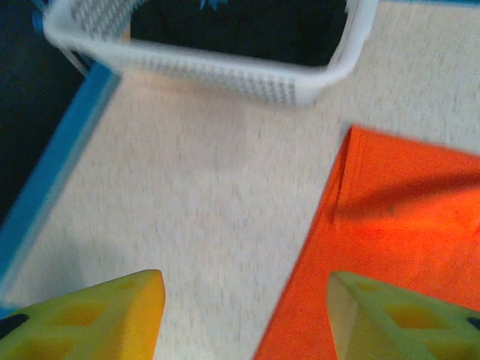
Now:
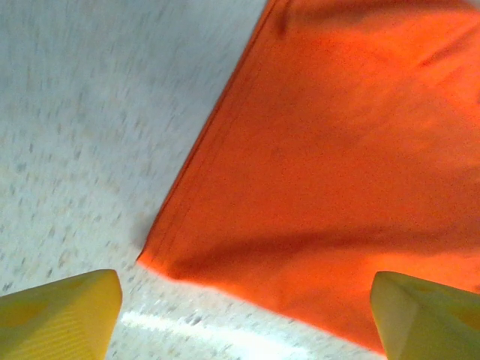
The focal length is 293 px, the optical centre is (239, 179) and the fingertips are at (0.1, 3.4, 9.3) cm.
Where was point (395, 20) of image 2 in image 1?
[425, 205]
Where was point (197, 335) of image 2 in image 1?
out of view
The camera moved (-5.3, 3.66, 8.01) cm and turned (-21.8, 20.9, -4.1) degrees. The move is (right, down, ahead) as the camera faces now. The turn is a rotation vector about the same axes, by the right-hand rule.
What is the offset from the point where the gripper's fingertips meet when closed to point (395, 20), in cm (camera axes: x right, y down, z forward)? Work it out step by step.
Same point in image 1: (425, 205)
Lens distortion: small
Corrected for the turn = (425, 205) rotated by (21.8, -20.9, 4.1) degrees = (303, 103)
Shift in x = 303 − 395 = -92 px
Pixels from centre = 303 − 239 = 64 px
Depth = (focal length × move right − pixels from centre × move ahead) / shift = (293 × (-5.3) − 64 × 8.01) / (-92) = (-1552.9 − 512.64) / (-92) = -2065.54 / (-92) = 22.5 cm
Right of the camera ≈ 12.2 cm
Down from the camera ≈ -12.4 cm
Offset = (right, down, depth) − fingertips = (12.2, -12.4, 22.5) − (0.1, 3.4, 9.3) = (12.1, -15.8, 13.2) cm
Is that point where the fingertips would close? no
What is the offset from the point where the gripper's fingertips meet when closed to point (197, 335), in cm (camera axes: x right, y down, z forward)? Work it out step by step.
Same point in image 1: out of view, so can't triangulate
Estimated depth ≈ 22.1 cm
Right of the camera = (x − centre x) × depth / focal length = (197 − 239) × 22.1 / 293 = -3.2 cm
Down from the camera = (y − centre y) × depth / focal length = (335 − 179) × 22.1 / 293 = 11.8 cm
Offset = (right, down, depth) − fingertips = (-3.2, 11.8, 22.1) − (0.1, 3.4, 9.3) = (-3.3, 8.4, 12.8) cm
Is that point where the fingertips would close? no
